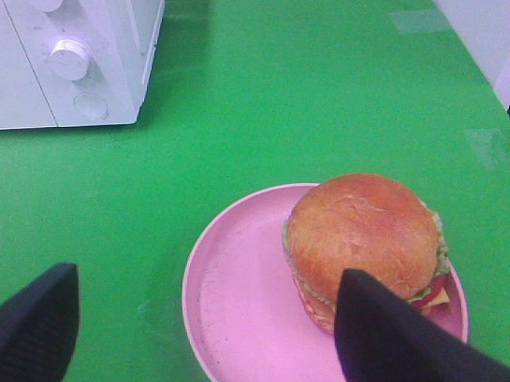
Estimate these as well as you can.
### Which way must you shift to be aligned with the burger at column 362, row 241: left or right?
right

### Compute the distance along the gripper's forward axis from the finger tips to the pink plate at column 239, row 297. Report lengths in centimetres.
21.1

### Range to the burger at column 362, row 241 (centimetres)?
28.5

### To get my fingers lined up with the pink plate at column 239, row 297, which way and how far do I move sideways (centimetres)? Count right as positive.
2.7

